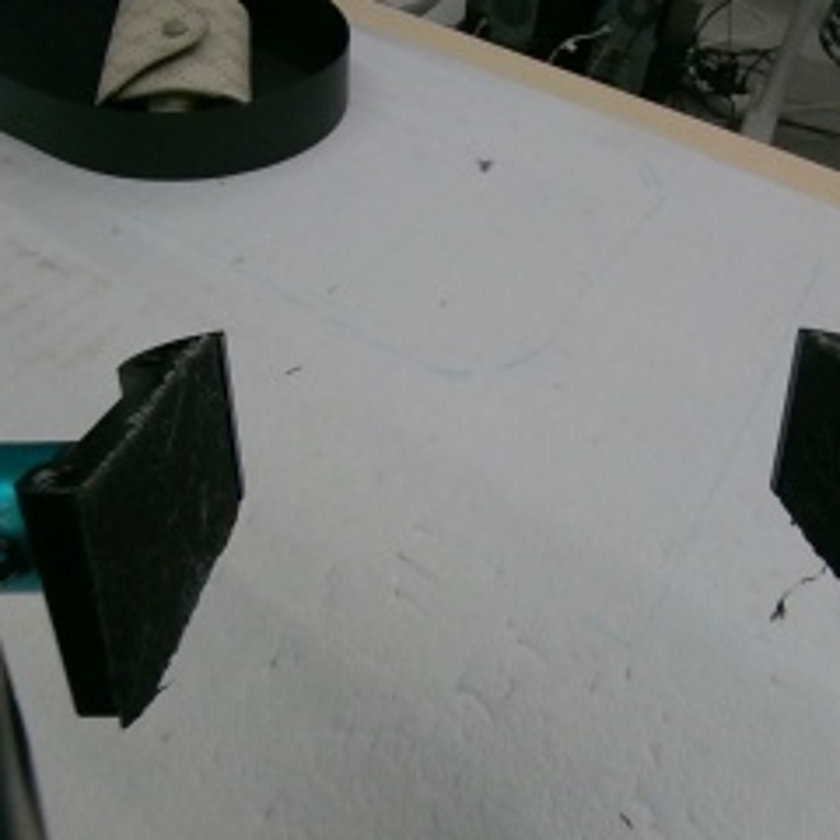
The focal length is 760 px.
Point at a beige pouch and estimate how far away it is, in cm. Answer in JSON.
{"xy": [176, 61], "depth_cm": 31.5}
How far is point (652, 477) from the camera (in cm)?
23.0
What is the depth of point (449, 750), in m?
0.173
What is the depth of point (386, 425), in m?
0.234
